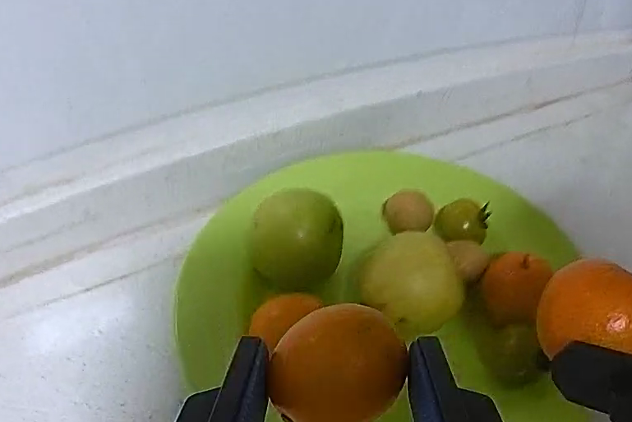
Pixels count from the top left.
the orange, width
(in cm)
3.3 centimetres.
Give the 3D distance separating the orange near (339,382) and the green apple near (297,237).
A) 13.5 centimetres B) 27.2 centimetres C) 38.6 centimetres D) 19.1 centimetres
A
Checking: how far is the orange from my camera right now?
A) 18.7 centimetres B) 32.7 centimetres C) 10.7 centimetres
C
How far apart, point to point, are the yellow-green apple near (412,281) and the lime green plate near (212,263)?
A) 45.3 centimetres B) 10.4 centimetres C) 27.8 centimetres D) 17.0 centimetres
B
